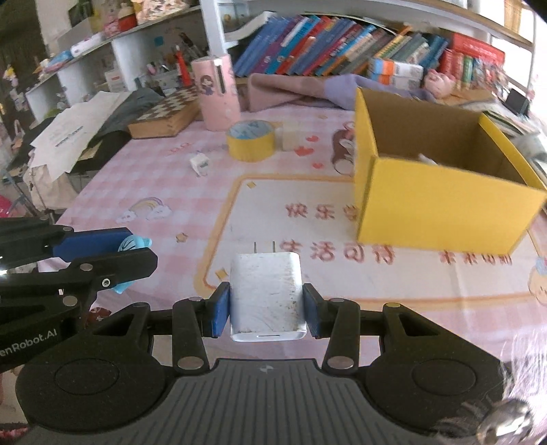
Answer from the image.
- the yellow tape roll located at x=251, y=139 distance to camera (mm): 397
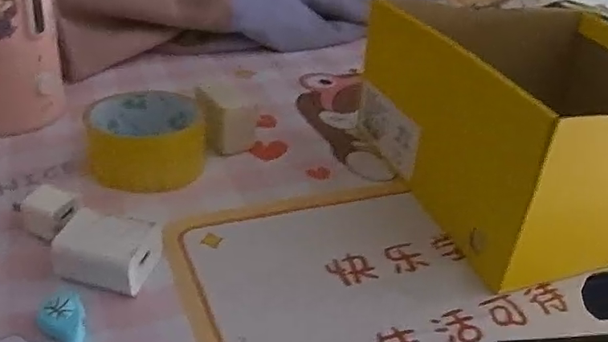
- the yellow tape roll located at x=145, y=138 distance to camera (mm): 393
